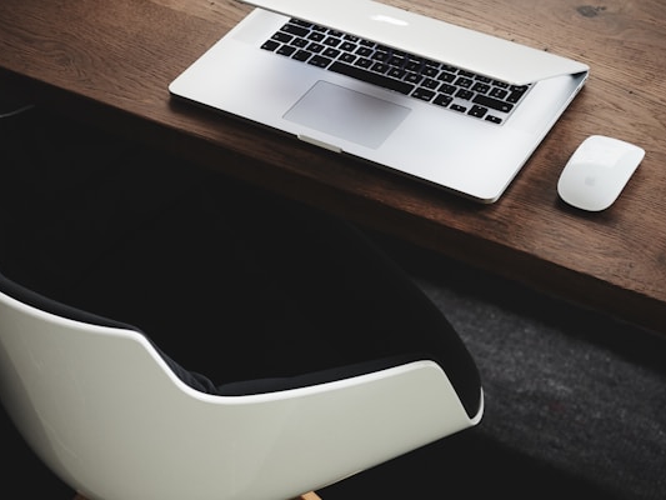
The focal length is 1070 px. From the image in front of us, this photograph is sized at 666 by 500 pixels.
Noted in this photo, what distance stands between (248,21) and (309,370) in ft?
1.36

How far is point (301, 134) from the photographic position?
1.11 meters

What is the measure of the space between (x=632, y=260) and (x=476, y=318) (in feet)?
2.92

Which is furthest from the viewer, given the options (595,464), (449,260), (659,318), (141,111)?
(449,260)

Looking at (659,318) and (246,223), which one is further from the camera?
(246,223)

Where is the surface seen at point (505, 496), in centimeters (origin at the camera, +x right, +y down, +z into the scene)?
(26, 38, 163)

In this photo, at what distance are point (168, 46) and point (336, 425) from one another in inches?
19.5

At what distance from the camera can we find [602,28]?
1273 millimetres

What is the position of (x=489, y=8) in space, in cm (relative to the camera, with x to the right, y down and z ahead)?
(19, -29, 130)

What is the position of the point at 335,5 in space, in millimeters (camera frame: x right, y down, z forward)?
(3, -253, 1110)

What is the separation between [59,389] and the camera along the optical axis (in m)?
0.95

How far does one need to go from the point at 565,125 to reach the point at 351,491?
0.73 meters

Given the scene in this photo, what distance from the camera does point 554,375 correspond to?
5.91 ft

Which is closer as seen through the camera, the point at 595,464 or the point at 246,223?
the point at 246,223

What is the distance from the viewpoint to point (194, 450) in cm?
99

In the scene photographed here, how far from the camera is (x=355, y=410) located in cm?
103

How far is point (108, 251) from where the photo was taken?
1301 mm

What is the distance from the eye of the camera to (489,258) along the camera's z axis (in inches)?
40.6

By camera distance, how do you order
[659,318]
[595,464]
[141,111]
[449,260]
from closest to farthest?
[659,318], [141,111], [595,464], [449,260]

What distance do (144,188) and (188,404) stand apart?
1.55 feet

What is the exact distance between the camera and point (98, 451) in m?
1.01

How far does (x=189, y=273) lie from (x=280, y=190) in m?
0.24
